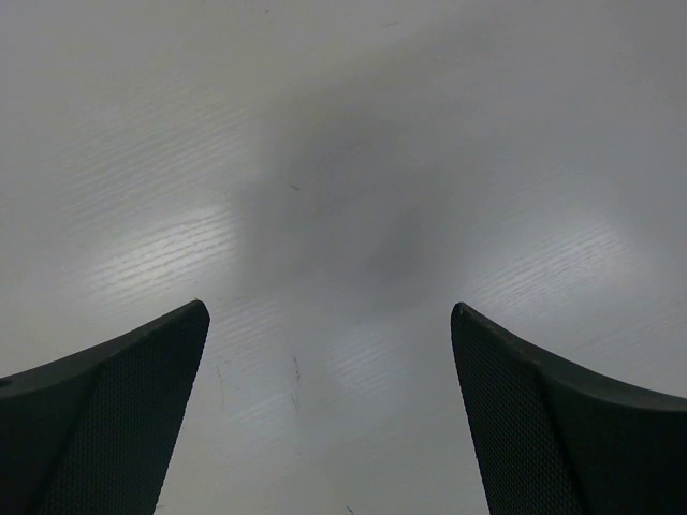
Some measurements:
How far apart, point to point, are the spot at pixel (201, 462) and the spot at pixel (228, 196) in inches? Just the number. 7.6
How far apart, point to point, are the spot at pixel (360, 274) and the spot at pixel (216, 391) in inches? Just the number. 5.2
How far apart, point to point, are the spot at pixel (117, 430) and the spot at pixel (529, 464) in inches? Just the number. 3.5
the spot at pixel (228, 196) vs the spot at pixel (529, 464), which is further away spot at pixel (228, 196)
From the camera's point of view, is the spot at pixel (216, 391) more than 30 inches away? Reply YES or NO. NO
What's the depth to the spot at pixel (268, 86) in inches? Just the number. 10.5
